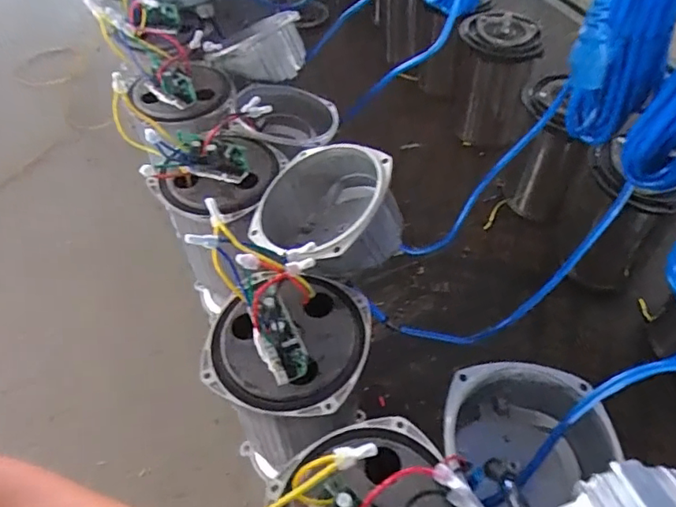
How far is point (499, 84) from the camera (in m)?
0.858
